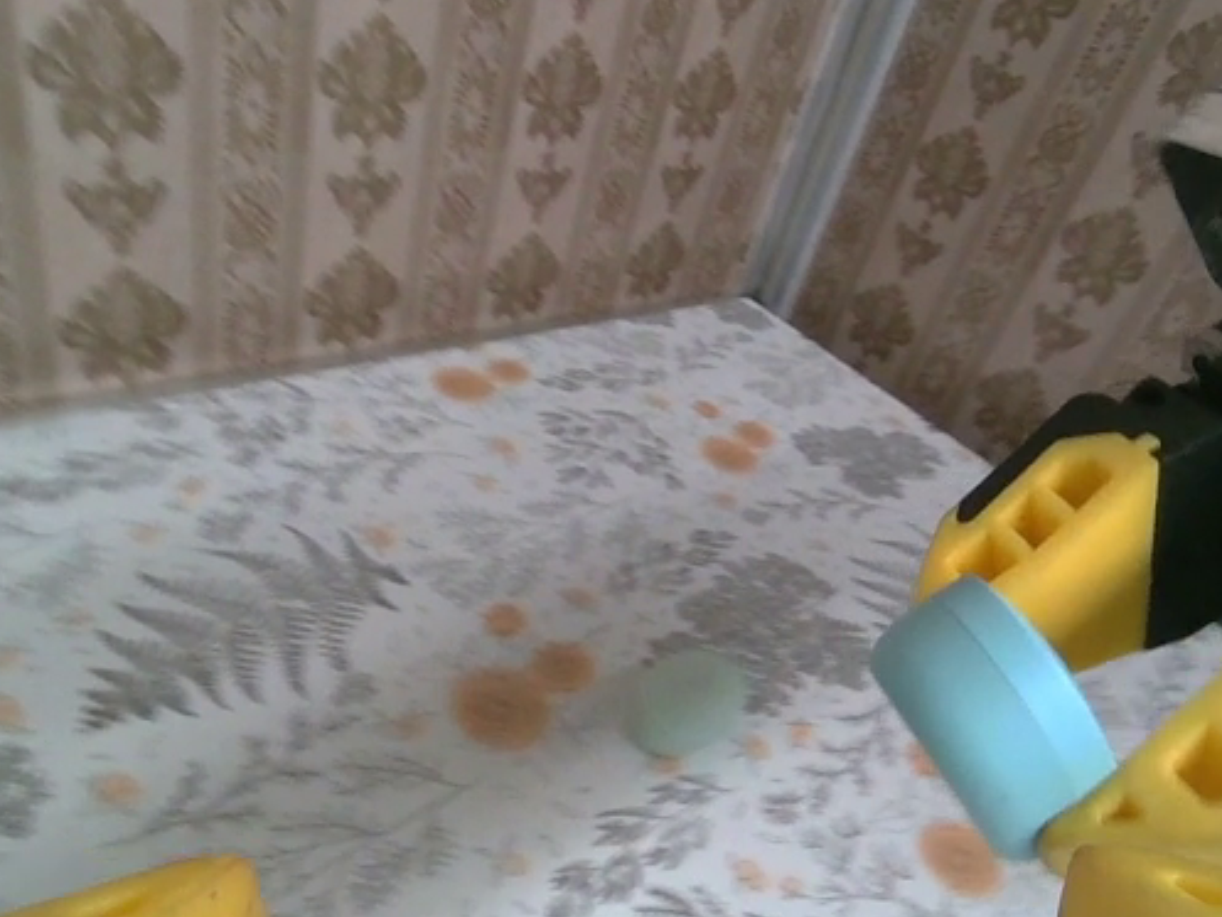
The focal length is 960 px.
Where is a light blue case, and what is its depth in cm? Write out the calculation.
Location: (974, 679)
Edges: (923, 604), (1064, 809)
Apparent size = sqrt((1064 - 923)^2 + (809 - 604)^2) = 249 px
True size ≈ 4.0 cm
Depth = focal length * true size / apparent size = 960 * 4.0 / 249 = 15.4 cm
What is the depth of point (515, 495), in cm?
55.1
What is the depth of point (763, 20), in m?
0.718
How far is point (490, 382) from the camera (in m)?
0.635
